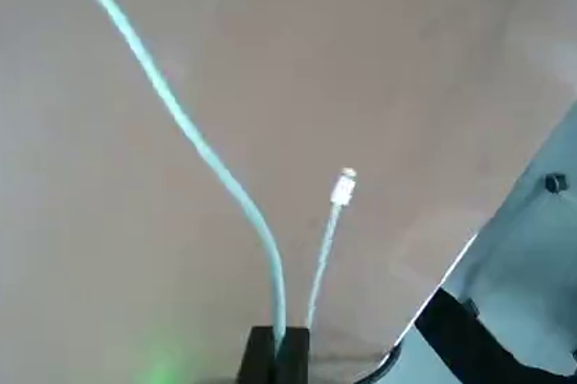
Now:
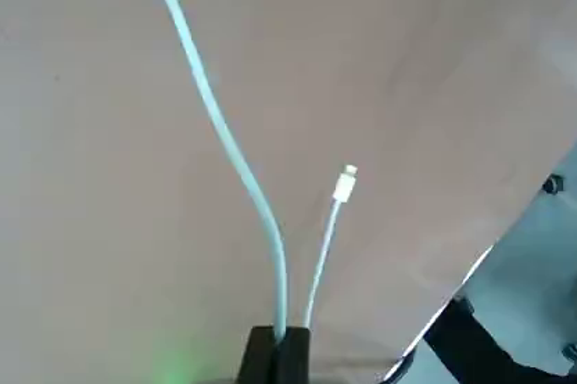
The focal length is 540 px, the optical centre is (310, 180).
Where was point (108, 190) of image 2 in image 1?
[84, 186]
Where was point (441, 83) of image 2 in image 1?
[412, 74]
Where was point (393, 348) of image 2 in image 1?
[382, 342]
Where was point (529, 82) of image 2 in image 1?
[501, 71]
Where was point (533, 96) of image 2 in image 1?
[506, 85]
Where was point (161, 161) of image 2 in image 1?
[135, 156]
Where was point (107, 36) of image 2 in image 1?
[76, 33]
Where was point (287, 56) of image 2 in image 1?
[255, 49]
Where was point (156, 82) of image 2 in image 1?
[126, 77]
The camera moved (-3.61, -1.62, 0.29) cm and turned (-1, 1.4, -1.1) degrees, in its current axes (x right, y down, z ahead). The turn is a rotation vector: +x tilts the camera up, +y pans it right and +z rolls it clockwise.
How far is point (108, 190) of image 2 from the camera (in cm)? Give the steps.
In image 1: (84, 186)
Lens distortion: small
With the camera's turn undone = (84, 186) rotated by (1, -1.4, 1.1) degrees = (68, 172)
Disparity in x = 68 - 108 = -40 px
Pixels from centre = 68 - 310 = -242 px
Depth = (focal length × move right - pixels from centre × move ahead) / disparity = (540 × (-3.61) - (-242) × 0.29) / (-40) = (-1949.4 - (-70.18)) / (-40) = -1879.22 / (-40) = 47.0 cm
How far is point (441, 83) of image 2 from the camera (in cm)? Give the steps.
In image 1: (412, 74)
Lens distortion: small
With the camera's turn undone = (412, 74) rotated by (1, -1.4, 1.1) degrees = (401, 67)
Disparity in x = 401 - 441 = -40 px
Pixels from centre = 401 - 310 = 91 px
Depth = (focal length × move right - pixels from centre × move ahead) / disparity = (540 × (-3.61) - 91 × 0.29) / (-40) = (-1949.4 - 26.39) / (-40) = -1975.79 / (-40) = 49.4 cm
